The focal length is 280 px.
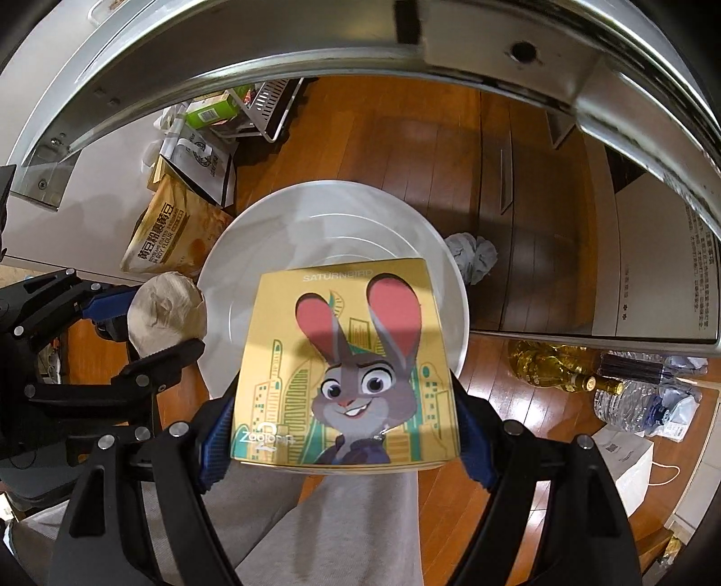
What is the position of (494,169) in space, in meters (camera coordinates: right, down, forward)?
(0.326, -0.299, 0.503)

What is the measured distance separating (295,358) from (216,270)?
231 mm

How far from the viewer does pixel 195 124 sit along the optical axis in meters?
0.567

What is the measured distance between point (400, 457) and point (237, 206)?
926 millimetres

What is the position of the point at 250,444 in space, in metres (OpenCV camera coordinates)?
(-0.032, 0.046, 0.078)

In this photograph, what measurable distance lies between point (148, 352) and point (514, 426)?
6.75 inches

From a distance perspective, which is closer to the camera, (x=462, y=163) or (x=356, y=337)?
(x=356, y=337)

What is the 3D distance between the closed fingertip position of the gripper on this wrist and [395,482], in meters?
0.219

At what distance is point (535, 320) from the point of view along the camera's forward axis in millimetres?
261

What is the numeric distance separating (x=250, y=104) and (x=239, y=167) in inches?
11.08

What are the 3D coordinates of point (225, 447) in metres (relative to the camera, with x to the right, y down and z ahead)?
(-0.040, 0.047, 0.076)

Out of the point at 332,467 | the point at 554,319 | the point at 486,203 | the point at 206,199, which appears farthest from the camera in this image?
the point at 206,199

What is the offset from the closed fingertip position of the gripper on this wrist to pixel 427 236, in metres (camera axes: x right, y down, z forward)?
(0.071, -0.097, 0.109)

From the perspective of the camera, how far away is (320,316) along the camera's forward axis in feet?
0.338

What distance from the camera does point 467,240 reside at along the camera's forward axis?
25.72 inches

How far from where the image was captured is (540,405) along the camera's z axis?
620 millimetres

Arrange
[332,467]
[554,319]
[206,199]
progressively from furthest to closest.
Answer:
[206,199], [554,319], [332,467]

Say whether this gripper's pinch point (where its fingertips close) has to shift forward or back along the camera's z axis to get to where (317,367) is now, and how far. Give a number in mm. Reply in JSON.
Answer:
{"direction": "back", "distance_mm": 38}

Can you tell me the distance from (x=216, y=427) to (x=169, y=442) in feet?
0.055

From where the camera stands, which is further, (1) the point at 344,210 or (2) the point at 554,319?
(1) the point at 344,210

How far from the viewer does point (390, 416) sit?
0.079 meters

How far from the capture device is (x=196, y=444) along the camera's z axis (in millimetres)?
66

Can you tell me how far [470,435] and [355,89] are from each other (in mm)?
1094

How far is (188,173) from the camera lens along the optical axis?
0.573 meters

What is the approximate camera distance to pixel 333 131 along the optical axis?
793 mm

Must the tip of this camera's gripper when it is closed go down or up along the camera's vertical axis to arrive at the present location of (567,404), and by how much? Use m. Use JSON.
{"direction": "down", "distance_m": 0.264}

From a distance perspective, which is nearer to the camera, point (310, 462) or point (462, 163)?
point (310, 462)
